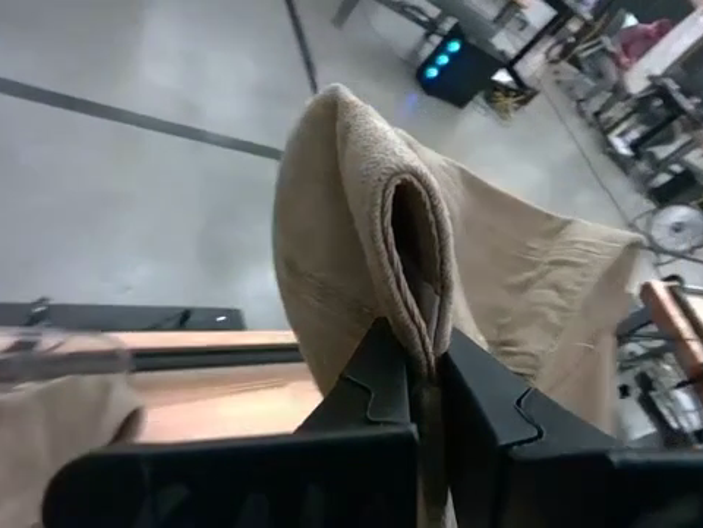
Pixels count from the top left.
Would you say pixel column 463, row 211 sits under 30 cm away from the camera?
Yes.
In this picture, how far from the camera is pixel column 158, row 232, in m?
1.673 m.
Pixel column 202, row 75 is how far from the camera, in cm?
224.0 cm.
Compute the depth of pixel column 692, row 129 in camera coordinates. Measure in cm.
486.6 cm.
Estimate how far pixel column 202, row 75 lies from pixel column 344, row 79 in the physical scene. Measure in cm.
97.6 cm.
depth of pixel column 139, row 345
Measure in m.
0.517 m.
